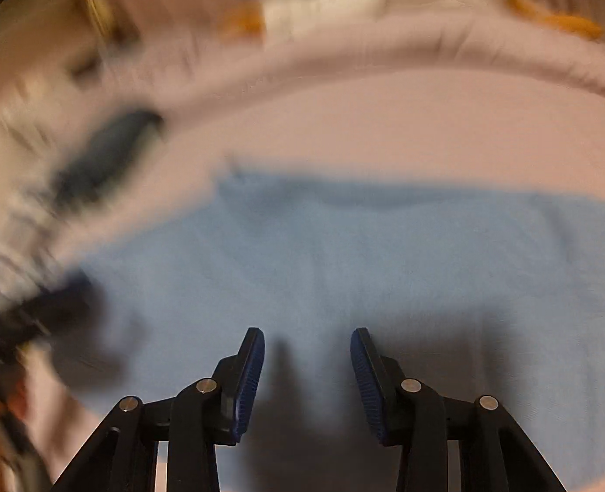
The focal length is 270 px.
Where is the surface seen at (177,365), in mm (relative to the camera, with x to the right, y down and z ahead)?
(-64, 60, 117)

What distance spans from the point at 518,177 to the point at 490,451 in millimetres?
138

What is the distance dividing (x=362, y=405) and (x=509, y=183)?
13.4 centimetres

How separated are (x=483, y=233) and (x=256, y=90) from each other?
36.6cm

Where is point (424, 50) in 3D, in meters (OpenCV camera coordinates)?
(0.155, -0.258, 0.256)

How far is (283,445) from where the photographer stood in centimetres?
8.2

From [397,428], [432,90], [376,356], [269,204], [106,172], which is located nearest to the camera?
[397,428]

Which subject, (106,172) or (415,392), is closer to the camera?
(415,392)

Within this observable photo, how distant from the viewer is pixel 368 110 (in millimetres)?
203

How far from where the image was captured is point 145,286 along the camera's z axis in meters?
0.16

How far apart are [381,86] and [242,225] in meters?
0.20

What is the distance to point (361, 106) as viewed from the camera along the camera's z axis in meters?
0.21

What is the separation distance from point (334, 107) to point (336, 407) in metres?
0.23

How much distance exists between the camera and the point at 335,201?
0.14 metres

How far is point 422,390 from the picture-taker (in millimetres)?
67

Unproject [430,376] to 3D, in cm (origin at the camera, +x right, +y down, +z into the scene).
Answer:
(4.6, 4.5, 8.0)

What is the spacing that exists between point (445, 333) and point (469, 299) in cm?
1.8

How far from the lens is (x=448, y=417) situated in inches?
2.37

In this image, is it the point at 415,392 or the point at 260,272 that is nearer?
the point at 415,392

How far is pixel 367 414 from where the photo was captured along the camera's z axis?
0.240 ft

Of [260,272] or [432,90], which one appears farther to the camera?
[432,90]

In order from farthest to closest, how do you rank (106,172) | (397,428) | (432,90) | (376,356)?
(106,172) → (432,90) → (376,356) → (397,428)

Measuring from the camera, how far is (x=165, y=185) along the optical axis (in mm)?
263
